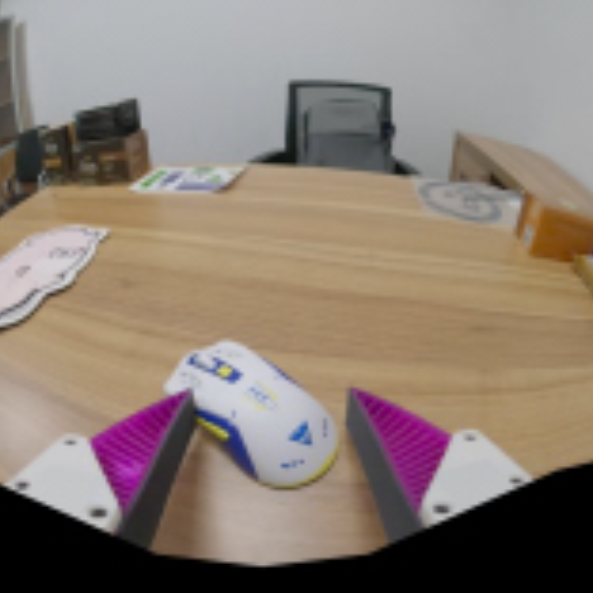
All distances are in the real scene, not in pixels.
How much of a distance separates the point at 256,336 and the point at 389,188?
40.6 cm

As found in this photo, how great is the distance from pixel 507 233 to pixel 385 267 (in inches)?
9.77

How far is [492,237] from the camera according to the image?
41.6cm

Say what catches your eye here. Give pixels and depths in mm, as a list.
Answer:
- wooden table [294,260]: 363 mm
- white mouse [252,412]: 180 mm
- black chair [336,123]: 1076 mm

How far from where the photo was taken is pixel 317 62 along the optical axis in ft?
4.362

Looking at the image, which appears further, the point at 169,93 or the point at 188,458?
the point at 169,93

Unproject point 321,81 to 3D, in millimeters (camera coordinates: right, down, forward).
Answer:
(120, -854, 1136)

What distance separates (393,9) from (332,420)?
1736 mm

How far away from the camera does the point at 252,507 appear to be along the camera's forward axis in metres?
0.162

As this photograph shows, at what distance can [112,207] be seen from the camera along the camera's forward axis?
0.490 meters

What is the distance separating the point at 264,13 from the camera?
1.185 meters

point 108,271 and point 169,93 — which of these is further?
point 169,93

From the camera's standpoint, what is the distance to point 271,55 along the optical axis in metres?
1.330

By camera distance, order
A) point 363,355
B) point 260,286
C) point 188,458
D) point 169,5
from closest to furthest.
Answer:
point 188,458, point 363,355, point 260,286, point 169,5

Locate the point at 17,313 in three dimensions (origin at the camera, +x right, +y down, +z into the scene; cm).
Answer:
(-29.7, 2.7, 26.3)

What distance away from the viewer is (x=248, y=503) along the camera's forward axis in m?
0.164

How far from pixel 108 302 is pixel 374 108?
1143 mm

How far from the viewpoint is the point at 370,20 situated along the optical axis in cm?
114.2
